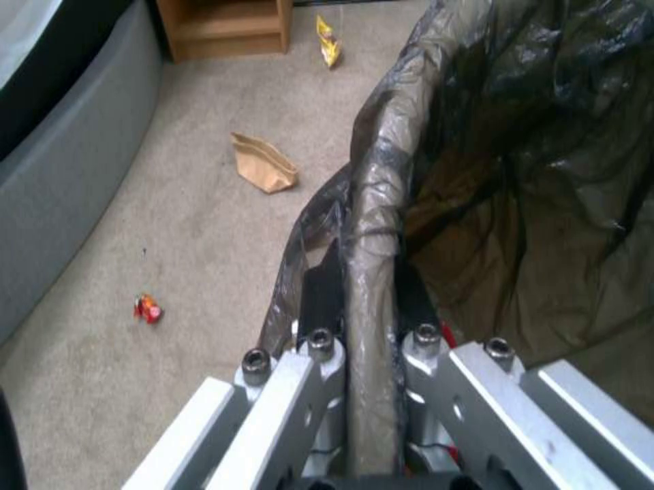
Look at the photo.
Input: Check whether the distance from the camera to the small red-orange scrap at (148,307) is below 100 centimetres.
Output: Yes.
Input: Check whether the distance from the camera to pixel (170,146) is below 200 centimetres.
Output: Yes.
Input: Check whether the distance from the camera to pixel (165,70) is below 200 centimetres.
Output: Yes.
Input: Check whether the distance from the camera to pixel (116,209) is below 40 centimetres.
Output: No.
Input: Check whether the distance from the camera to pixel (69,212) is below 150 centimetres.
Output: Yes.
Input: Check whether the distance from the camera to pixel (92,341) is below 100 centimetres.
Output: Yes.
